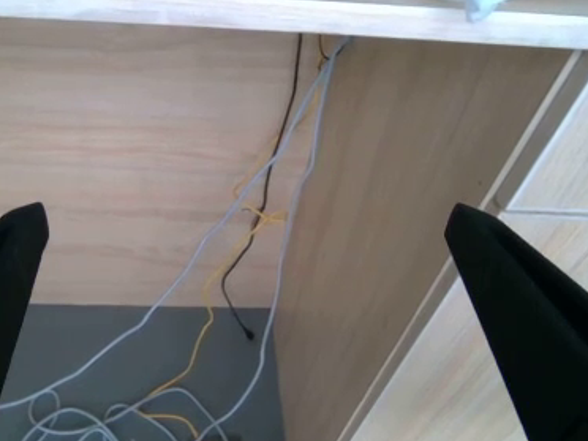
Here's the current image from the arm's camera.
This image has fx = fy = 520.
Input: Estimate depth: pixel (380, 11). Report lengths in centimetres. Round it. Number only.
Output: 29
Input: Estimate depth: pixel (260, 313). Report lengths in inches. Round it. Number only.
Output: 49
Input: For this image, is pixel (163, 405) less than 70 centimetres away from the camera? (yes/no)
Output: no
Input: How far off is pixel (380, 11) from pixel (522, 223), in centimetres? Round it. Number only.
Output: 22
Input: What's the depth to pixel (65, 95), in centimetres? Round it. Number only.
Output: 81
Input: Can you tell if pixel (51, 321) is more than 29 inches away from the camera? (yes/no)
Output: yes
